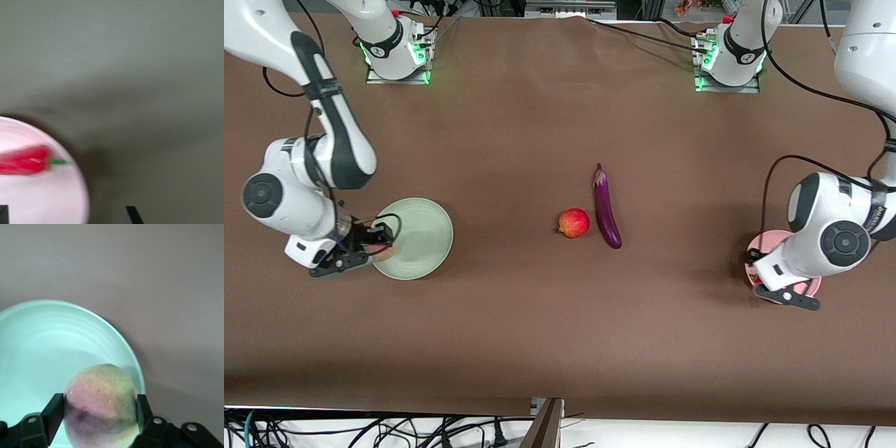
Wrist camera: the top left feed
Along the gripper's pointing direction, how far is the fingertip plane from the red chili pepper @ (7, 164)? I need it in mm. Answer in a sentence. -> Along where the gripper points, the separation between its tips and the red chili pepper @ (7, 164) is 69mm.
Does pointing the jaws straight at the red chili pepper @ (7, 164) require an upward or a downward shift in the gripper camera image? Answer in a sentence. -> Per the wrist feed, pointing the jaws at the red chili pepper @ (7, 164) needs a move up.
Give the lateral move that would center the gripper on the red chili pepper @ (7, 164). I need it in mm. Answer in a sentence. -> Centering the tool tip on the red chili pepper @ (7, 164) calls for a sideways translation of 69mm left.
